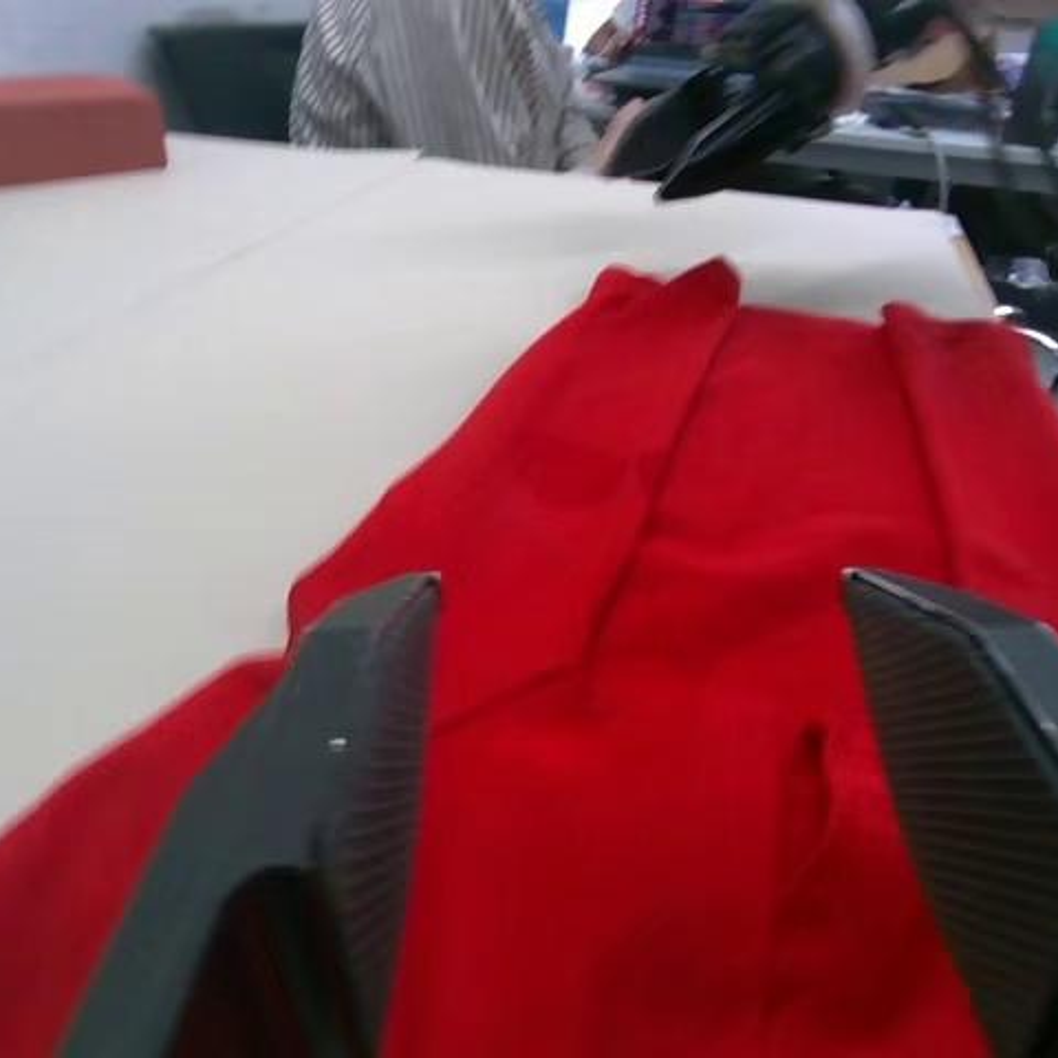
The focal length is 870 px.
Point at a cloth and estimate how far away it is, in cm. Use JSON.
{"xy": [450, 78], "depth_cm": 92.5}
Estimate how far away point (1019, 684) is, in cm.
6.6
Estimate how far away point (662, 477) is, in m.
0.275
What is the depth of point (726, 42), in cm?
39.0
